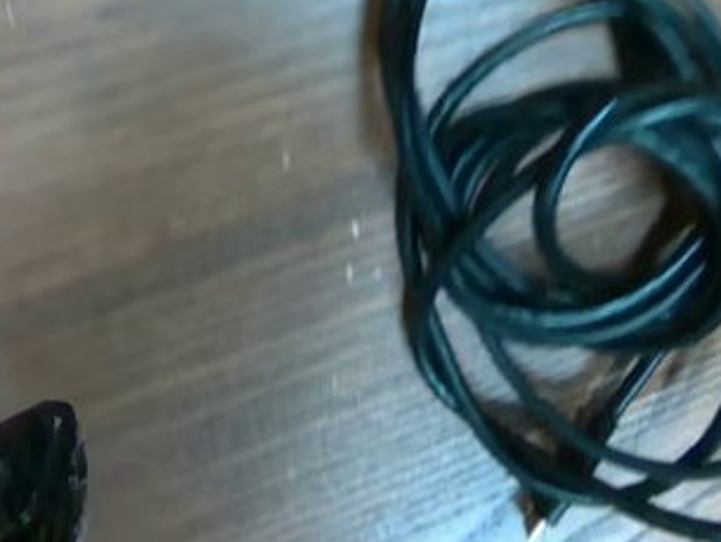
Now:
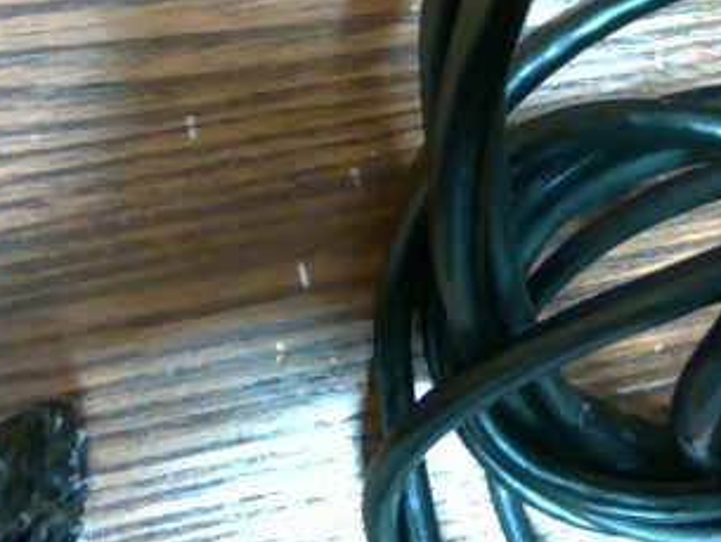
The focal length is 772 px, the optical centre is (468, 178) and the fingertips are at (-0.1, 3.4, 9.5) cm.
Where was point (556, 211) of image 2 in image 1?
[479, 168]
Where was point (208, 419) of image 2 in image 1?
[312, 319]
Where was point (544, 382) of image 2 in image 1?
[481, 251]
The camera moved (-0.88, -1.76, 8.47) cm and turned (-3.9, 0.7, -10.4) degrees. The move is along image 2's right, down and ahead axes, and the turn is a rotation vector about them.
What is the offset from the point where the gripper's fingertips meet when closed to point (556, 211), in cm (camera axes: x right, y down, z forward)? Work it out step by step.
In image 1: (479, 168)
Lens distortion: small
Without the rotation = (479, 168) rotated by (3.9, -0.7, 10.4) degrees = (476, 117)
Parallax in y = 117 - 211 = -94 px
Pixels from centre = 117 - 178 = -61 px
Depth = (focal length * move down - pixels from centre * move ahead) / parallax = (772 * (-1.76) - (-61) * 8.47) / (-94) = (-1358.72 - (-516.67)) / (-94) = -842.05 / (-94) = 9.0 cm
Right of the camera = (x - centre x) * depth / focal length = (556 - 468) * 9.0 / 772 = 1.0 cm
Down from the camera = (y - centre y) * depth / focal length = (211 - 178) * 9.0 / 772 = 0.4 cm
From the fingertips = (right, down, depth) - fingertips = (1.0, 0.4, 9.0) - (-0.1, 3.4, 9.5) = (1.1, -3.0, -0.5) cm
Would the fingertips close on that exact spot? no
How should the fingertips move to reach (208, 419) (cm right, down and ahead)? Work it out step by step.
In image 1: (312, 319)
Lens distortion: small
Without the rotation = (312, 319) rotated by (3.9, -0.7, 10.4) degrees = (286, 235)
Parallax in y = 235 - 419 = -184 px
Pixels from centre = 235 - 178 = 57 px
Depth = (focal length * move down - pixels from centre * move ahead) / parallax = (772 * (-1.76) - 57 * 8.47) / (-184) = (-1358.72 - 482.79) / (-184) = -1841.51 / (-184) = 10.0 cm
Right of the camera = (x - centre x) * depth / focal length = (208 - 468) * 10.0 / 772 = -3.4 cm
Down from the camera = (y - centre y) * depth / focal length = (419 - 178) * 10.0 / 772 = 3.1 cm
From the fingertips = (right, down, depth) - fingertips = (-3.4, 3.1, 10.0) - (-0.1, 3.4, 9.5) = (-3.3, -0.3, 0.5) cm
Would the fingertips close on that exact spot? maybe
